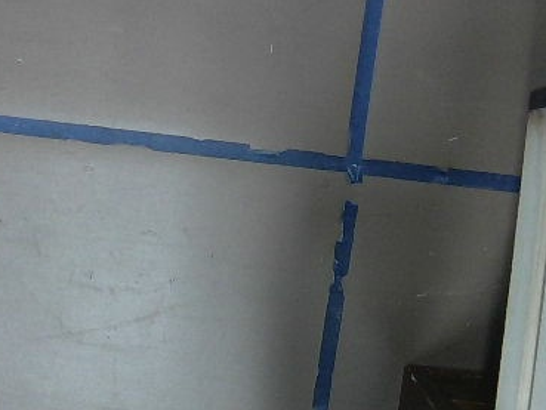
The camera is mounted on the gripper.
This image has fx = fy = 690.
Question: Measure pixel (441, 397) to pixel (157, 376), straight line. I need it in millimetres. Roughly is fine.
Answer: 173

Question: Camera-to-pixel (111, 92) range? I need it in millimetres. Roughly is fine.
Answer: 405

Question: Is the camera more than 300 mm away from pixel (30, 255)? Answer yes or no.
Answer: yes

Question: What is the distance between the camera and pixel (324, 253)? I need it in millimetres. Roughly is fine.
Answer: 419

